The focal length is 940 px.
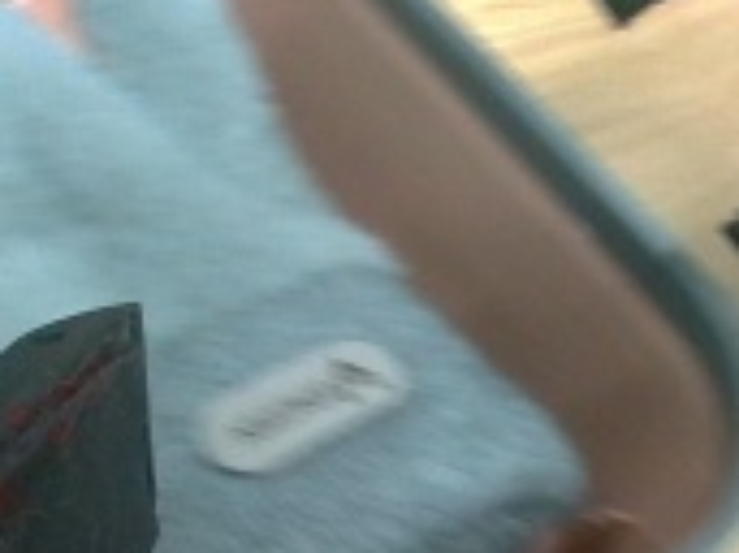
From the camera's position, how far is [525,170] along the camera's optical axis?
0.188 metres

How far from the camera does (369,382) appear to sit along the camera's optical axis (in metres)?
0.165

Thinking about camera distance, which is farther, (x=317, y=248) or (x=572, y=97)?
(x=572, y=97)

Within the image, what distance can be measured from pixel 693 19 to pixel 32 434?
33.9 centimetres

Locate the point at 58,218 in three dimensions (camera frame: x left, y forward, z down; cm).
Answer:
(6.1, 18.9, -1.1)

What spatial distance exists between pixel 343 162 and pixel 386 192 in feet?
0.061

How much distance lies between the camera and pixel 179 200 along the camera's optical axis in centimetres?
19.3

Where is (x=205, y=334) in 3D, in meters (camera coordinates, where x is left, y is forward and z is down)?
(0.029, 0.171, 0.011)

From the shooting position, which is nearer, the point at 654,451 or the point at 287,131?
the point at 654,451

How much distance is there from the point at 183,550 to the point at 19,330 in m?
0.056

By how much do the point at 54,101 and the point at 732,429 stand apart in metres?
0.151

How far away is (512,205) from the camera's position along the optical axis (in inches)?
7.67

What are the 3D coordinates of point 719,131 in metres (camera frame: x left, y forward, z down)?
(-0.121, 0.321, -0.050)

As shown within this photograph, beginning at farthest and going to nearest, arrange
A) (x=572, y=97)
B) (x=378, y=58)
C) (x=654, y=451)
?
(x=572, y=97), (x=378, y=58), (x=654, y=451)

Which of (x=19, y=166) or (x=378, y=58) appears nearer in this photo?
(x=19, y=166)

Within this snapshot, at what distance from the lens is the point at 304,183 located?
21.0cm

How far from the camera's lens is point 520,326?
0.204m

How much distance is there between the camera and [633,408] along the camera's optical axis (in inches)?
7.03

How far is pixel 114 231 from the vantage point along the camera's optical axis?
188 millimetres

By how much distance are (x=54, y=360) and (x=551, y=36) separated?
0.287 meters

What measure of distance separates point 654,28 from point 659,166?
0.071 meters

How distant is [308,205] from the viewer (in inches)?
8.04

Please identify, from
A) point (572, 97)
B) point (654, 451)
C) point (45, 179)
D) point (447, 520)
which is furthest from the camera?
point (572, 97)
